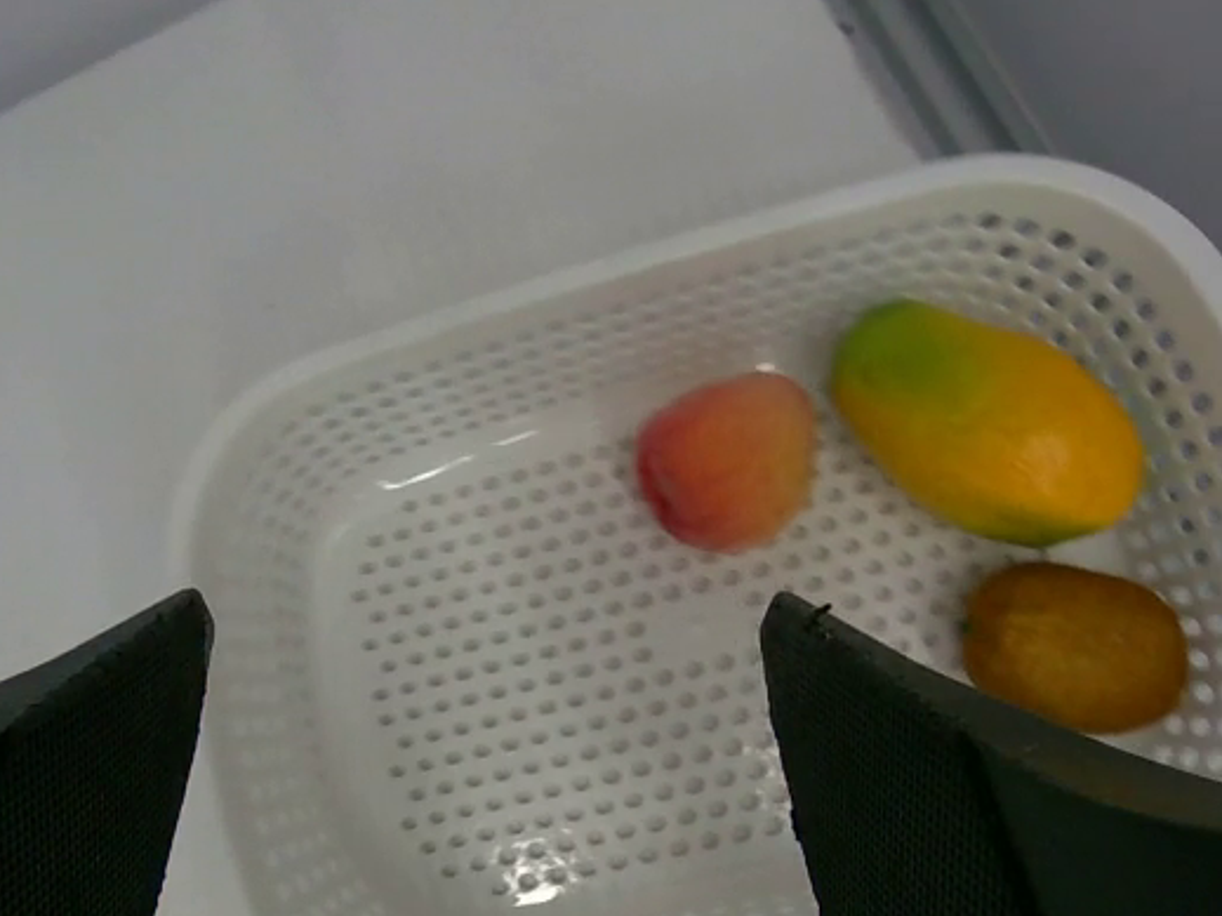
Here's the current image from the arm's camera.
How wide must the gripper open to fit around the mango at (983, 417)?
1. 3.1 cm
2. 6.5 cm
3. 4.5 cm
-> 2
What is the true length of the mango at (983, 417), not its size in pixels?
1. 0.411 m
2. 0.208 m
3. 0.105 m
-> 3
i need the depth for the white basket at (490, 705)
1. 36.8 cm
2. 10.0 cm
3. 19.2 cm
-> 1
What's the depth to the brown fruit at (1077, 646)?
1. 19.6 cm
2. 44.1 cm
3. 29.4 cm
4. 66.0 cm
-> 3
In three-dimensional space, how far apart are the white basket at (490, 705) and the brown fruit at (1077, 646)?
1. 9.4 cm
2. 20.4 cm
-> 2
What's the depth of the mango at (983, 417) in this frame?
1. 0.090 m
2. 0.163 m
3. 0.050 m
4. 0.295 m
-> 4
